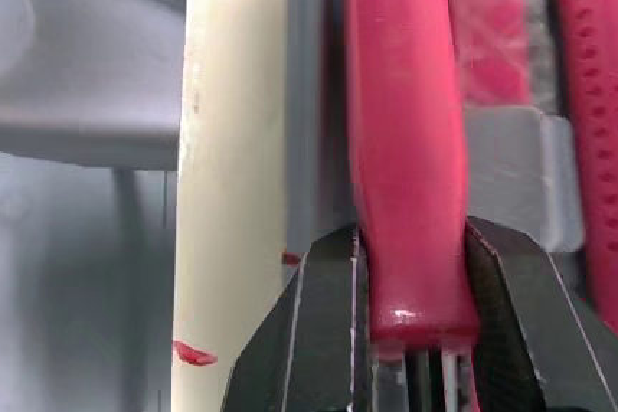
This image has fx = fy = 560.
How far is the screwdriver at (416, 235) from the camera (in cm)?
8.6
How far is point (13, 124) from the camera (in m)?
0.221
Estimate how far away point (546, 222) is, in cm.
10.7
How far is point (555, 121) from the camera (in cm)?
11.3
